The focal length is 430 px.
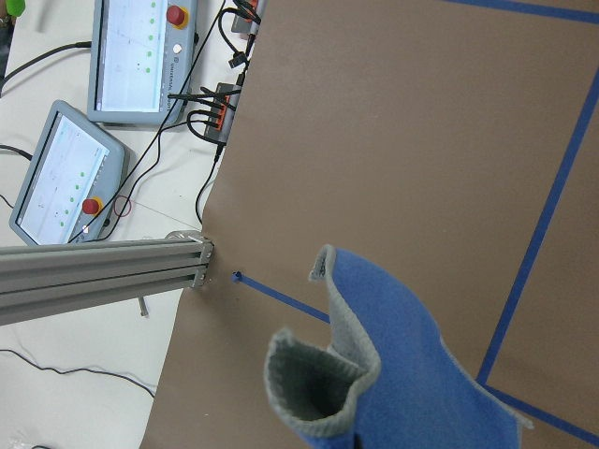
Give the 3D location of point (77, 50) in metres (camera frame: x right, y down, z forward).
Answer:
(-0.445, -0.345, 0.860)

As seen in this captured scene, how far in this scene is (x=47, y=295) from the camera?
1.292 ft

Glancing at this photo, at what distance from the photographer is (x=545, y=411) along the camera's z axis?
0.441m

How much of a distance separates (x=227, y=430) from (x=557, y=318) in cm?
44.1

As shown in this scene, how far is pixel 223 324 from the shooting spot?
60.3 cm

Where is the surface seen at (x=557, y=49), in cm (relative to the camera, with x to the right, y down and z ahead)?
(25.9, -17.6, 43.5)

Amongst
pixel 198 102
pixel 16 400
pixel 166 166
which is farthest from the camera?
pixel 16 400

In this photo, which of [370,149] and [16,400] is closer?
[370,149]

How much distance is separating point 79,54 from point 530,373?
0.932 meters

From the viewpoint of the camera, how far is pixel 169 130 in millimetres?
765

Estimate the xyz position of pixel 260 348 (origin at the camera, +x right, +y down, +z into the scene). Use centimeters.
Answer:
(-5.4, 16.8, 58.0)

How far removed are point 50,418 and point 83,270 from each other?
2.260 ft

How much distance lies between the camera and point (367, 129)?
0.517 meters

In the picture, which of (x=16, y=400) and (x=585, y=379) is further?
(x=16, y=400)

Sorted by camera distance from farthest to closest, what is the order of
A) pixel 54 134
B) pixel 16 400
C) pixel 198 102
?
1. pixel 16 400
2. pixel 54 134
3. pixel 198 102

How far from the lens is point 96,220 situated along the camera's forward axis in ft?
2.648

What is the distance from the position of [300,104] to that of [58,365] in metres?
0.759

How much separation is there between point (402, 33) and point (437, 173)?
168 millimetres

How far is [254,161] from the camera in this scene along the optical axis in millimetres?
581

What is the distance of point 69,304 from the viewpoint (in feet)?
1.380

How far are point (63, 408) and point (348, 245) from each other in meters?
0.753

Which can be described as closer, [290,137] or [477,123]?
[477,123]

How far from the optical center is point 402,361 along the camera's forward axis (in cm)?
21.5
